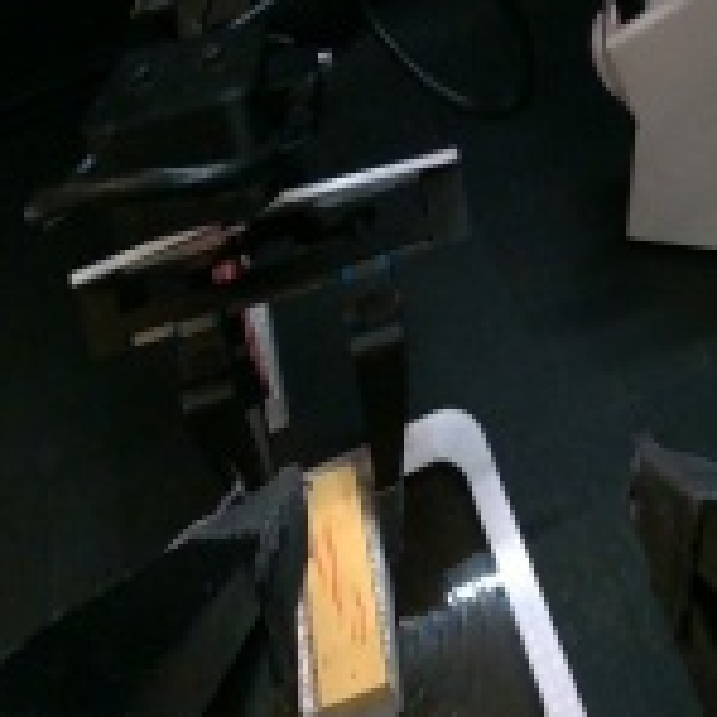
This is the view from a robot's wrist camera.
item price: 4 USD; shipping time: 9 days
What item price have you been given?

4 USD

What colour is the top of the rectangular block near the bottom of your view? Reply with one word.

Yellow

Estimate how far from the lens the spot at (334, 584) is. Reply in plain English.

Looks like 31.8 centimeters.

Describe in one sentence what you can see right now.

A dark, blurry view shows a rectangular block with reddish marks on top beside a shiny black surface with a white rim, with a two-fingered gripper-like mechanism and a cable beyond it.

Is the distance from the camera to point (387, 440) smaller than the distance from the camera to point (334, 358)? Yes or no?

yes

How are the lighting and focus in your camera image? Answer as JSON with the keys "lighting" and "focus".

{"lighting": "dim", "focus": "blurry"}

